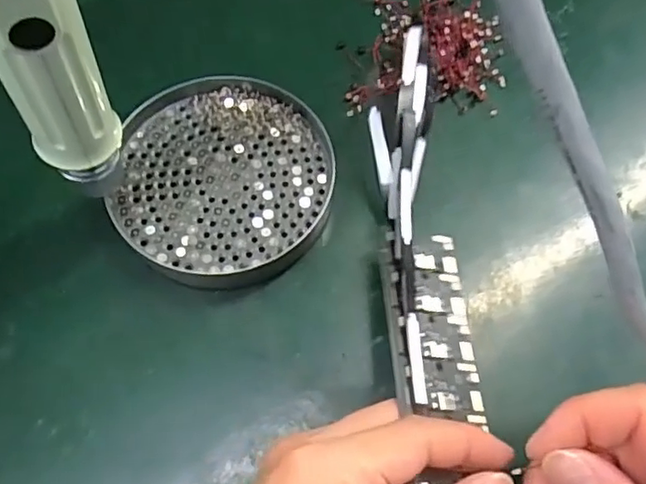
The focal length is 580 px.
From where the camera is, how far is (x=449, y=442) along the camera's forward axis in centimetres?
20.9

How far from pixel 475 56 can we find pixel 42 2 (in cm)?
25.0

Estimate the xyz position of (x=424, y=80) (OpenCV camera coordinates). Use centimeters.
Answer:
(5.2, -8.4, 30.2)

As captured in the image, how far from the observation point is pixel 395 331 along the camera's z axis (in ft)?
0.809

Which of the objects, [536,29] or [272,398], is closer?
[536,29]

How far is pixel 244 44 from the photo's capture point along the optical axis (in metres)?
0.359

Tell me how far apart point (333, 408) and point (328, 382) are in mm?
13

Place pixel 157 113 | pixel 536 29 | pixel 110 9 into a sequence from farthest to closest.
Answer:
pixel 110 9
pixel 157 113
pixel 536 29

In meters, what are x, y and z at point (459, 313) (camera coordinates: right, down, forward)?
(0.062, 0.032, 0.264)

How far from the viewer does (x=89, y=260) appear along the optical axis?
0.986ft

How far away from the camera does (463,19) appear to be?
35.4 centimetres

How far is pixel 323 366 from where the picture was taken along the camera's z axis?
272 millimetres

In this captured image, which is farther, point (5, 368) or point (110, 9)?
point (110, 9)

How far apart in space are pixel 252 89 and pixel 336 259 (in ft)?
0.348

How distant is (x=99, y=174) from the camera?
262mm

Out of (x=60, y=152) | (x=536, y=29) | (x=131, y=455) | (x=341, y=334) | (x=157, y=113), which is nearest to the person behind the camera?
(x=536, y=29)

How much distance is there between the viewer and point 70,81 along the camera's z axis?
0.199m

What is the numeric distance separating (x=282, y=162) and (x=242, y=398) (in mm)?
122

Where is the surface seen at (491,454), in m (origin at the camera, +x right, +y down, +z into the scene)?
(0.061, 0.078, 0.213)

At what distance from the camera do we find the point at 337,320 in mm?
286

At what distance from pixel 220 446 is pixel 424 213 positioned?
15.3cm

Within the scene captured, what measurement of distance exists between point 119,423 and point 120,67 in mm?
205

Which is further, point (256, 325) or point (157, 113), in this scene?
point (157, 113)
